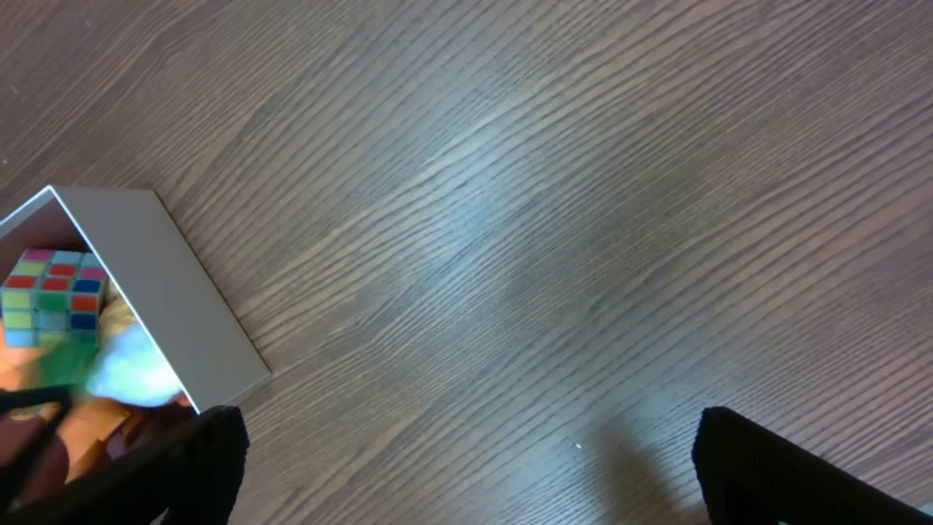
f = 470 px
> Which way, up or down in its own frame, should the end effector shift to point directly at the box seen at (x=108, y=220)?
Down.
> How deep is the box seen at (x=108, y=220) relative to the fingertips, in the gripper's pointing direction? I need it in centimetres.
Around 24.9 centimetres.
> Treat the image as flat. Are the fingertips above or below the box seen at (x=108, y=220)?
Below.
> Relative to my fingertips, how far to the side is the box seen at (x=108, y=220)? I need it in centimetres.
25.9 centimetres to the left.
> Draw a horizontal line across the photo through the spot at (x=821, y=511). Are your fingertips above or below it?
Above.
